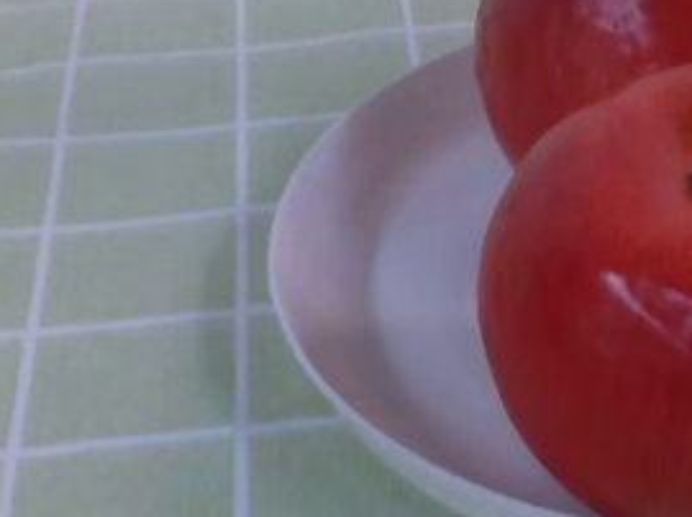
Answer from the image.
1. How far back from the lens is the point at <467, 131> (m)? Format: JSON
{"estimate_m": 0.378}
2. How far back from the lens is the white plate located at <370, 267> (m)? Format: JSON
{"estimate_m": 0.346}
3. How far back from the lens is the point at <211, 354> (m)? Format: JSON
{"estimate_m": 0.333}
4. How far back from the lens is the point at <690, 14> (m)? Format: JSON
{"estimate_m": 0.292}
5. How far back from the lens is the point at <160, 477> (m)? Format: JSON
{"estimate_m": 0.304}
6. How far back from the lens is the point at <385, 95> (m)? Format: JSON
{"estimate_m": 0.370}
